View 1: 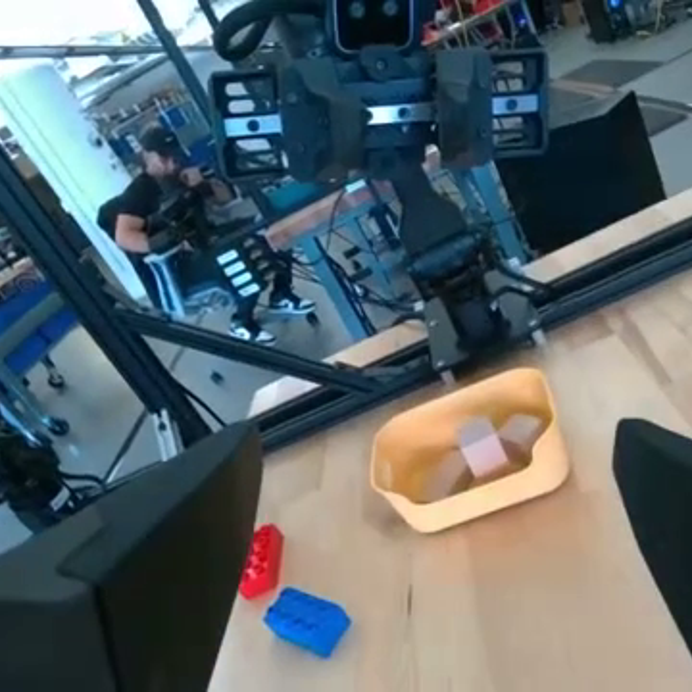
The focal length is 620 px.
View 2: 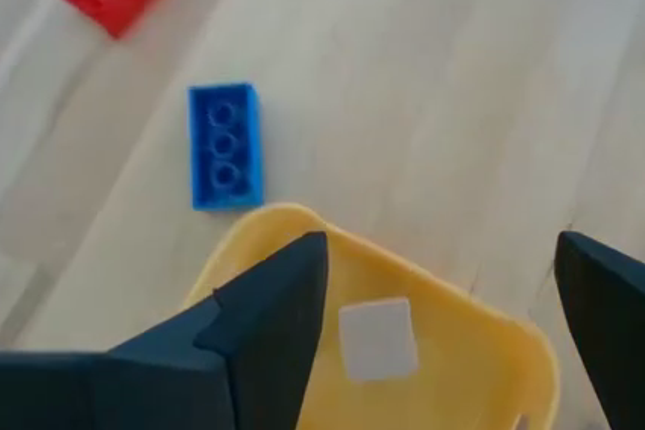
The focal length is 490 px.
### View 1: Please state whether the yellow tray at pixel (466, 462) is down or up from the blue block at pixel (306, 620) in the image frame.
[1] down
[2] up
2

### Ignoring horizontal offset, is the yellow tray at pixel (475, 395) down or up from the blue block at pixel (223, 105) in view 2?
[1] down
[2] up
1

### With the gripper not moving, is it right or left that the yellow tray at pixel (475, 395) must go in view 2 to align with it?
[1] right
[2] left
2

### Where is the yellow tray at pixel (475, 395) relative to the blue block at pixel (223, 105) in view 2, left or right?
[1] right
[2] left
1

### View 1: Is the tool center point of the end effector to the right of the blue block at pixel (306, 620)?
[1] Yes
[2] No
1

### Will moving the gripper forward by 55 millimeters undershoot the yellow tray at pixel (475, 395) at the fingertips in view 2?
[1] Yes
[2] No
1

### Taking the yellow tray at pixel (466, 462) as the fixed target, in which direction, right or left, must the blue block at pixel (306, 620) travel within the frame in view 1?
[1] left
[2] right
2

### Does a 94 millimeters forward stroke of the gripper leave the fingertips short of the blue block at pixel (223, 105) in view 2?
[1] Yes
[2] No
1

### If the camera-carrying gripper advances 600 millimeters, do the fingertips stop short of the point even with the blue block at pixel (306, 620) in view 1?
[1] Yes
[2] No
2

